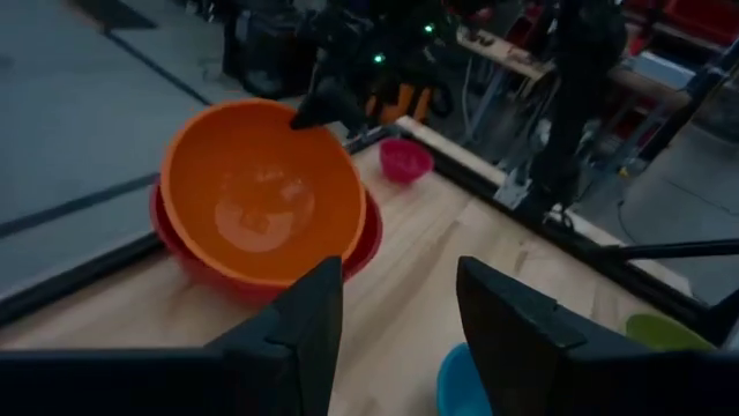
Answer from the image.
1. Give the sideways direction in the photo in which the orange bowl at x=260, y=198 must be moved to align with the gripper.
right
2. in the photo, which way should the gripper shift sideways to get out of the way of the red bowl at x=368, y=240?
right
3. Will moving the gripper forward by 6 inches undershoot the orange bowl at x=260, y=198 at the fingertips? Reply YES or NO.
YES
